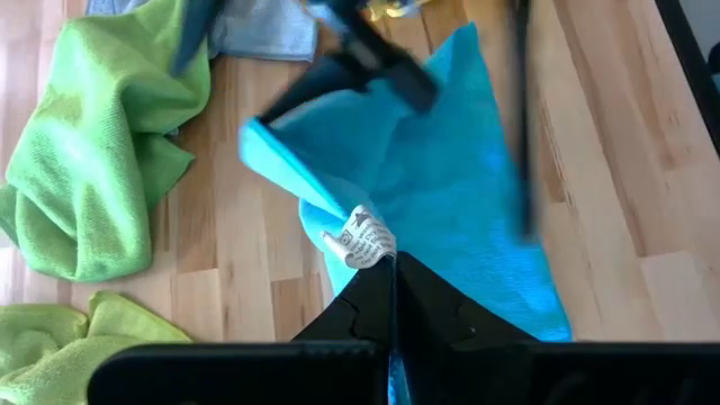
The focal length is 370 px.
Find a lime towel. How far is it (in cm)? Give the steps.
Pixel: (96, 167)
Edges: (38, 108), (186, 166)
Size in pixels = √((186 − 38)² + (166 − 108)²) = 159 px
Physical size ≈ 13.5 cm
Depth = focal length × physical size ÷ size in pixels = 370 × 13.5 ÷ 159 = 31.4 cm
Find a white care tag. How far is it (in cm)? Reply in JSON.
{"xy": [363, 245], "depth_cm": 10.3}
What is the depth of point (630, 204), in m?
0.313
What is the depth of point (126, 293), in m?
0.316
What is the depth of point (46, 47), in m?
0.382
